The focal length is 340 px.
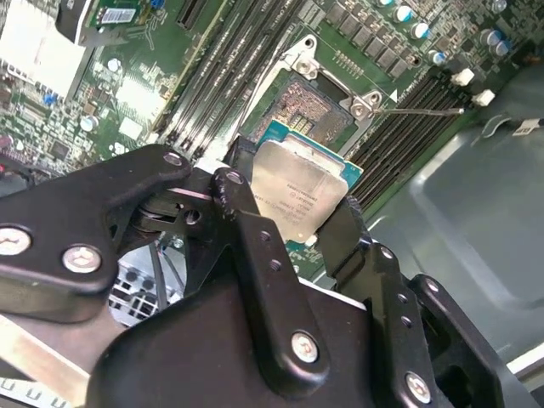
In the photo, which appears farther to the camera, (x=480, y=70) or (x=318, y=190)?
(x=480, y=70)

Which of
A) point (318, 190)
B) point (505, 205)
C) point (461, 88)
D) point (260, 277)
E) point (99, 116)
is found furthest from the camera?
point (99, 116)

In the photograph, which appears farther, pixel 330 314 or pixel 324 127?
pixel 324 127

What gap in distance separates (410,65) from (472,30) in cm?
4.0

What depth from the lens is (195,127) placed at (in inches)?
9.12

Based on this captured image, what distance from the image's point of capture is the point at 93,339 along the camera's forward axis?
0.196 ft

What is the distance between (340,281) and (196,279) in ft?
0.182

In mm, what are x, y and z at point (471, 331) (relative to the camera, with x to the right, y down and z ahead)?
(61, 40, 102)

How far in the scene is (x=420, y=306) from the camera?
0.111 m

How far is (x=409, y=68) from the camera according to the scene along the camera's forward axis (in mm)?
214

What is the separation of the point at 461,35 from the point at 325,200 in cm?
15.0

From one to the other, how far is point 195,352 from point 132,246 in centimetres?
4.8

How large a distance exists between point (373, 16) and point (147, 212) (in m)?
0.180

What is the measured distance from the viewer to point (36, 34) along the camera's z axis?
0.656ft

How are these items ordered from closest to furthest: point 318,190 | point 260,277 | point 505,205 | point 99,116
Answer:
point 260,277 < point 318,190 < point 505,205 < point 99,116

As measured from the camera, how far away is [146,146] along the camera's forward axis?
106 millimetres

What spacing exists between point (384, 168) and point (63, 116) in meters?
0.230

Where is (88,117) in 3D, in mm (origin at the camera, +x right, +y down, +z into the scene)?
(-126, -58, 231)

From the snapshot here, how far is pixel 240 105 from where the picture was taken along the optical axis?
22.6cm

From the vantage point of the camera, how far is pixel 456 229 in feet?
0.639

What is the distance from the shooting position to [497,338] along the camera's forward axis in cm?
13.4

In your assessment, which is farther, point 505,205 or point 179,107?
point 179,107

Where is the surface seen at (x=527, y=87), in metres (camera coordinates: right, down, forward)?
(0.157, -0.070, 0.204)
